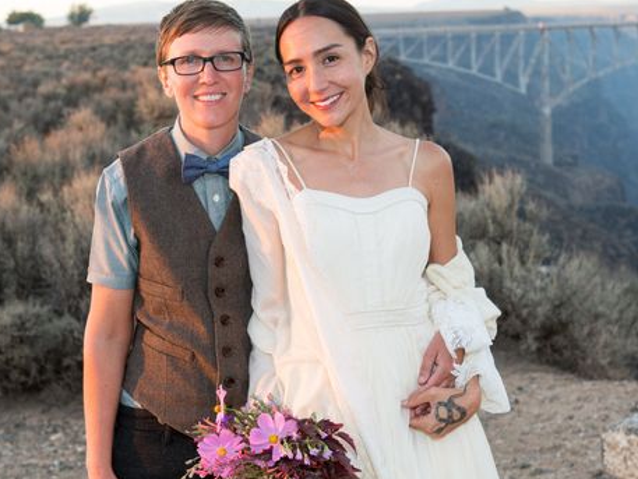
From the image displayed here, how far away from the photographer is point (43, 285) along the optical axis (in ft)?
23.3

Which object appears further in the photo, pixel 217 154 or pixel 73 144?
pixel 73 144

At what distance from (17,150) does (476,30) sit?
44128mm

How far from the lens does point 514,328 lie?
738cm

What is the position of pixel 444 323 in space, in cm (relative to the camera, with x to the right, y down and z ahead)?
(26, 17, 214)

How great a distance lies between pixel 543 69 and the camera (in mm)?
53471

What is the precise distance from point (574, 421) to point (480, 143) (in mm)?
48329

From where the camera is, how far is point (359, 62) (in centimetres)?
220

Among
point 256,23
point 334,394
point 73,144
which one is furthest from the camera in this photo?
point 256,23

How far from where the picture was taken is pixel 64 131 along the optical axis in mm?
11720

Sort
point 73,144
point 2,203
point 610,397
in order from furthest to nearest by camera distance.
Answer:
point 73,144
point 2,203
point 610,397

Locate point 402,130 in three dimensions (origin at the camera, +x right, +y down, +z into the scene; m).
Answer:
(1.02, -1.32, 12.74)

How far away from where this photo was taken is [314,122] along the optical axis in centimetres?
224

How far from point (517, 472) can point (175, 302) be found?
3283mm

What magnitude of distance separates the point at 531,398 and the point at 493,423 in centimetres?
47

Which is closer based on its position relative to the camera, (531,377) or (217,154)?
(217,154)

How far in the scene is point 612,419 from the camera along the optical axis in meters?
5.46

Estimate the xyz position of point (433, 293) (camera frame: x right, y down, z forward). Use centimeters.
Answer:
(24, 11, 221)

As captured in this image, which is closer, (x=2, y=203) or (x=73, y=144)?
(x=2, y=203)

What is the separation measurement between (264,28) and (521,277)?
33193 mm

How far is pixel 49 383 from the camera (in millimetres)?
6265

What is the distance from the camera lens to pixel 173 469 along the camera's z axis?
2.14 m

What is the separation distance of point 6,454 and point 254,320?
3.78 m
